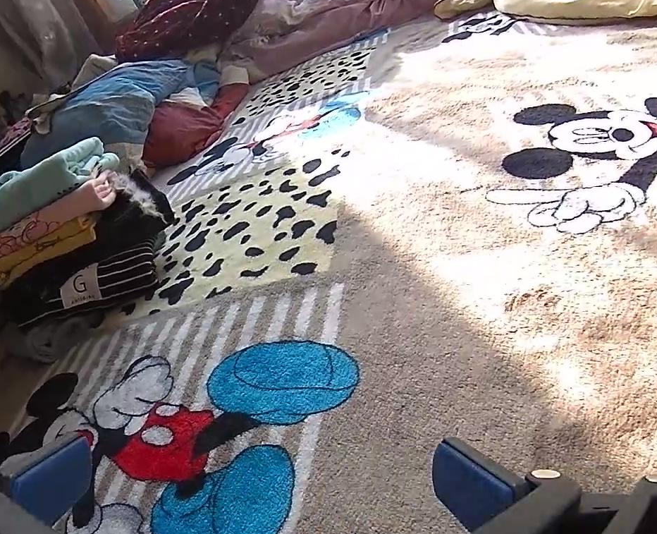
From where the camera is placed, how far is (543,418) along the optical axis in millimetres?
246

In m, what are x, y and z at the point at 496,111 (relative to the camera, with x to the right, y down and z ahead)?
(0.191, -0.175, 0.554)

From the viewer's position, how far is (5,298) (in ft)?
1.650

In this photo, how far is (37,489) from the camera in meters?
0.094

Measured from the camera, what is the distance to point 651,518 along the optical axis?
74mm

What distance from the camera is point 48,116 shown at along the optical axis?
103.3 centimetres

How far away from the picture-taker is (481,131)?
53.0 centimetres

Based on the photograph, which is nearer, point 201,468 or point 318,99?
point 201,468

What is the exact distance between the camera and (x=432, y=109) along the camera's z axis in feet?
2.074

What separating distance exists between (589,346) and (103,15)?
2004mm

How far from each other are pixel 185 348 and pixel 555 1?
0.797m

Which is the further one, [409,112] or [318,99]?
[318,99]

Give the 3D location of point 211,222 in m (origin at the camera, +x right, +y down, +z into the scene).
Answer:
(-0.141, -0.055, 0.627)

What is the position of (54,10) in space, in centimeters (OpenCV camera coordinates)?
(-97.5, -98.4, 159.6)

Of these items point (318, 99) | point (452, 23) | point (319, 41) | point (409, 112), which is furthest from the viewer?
point (319, 41)

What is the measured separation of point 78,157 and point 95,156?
54 mm

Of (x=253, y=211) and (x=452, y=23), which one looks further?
(x=452, y=23)

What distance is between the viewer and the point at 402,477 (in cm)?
25.3

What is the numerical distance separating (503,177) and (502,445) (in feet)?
0.885

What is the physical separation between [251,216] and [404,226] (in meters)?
0.205

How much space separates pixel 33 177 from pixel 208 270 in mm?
217

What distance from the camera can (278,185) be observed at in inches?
24.81

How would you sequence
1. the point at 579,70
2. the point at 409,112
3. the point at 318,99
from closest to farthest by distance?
the point at 579,70 → the point at 409,112 → the point at 318,99
